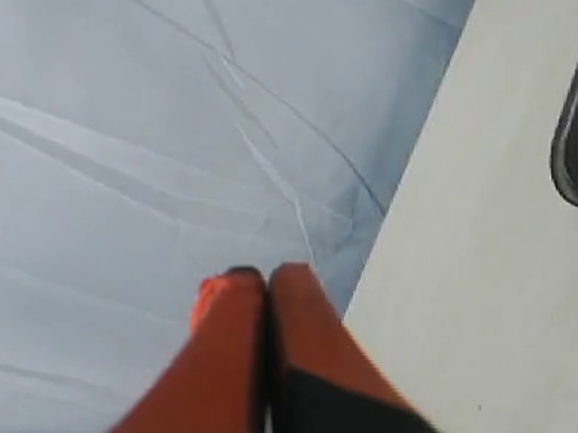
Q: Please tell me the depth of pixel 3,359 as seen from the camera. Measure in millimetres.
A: 695mm.
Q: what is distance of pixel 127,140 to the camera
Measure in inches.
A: 28in.
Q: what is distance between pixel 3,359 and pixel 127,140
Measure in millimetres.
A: 231mm.
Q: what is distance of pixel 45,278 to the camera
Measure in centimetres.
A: 70cm.
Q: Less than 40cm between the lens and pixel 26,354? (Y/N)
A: N.
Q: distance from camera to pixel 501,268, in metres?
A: 0.55m.
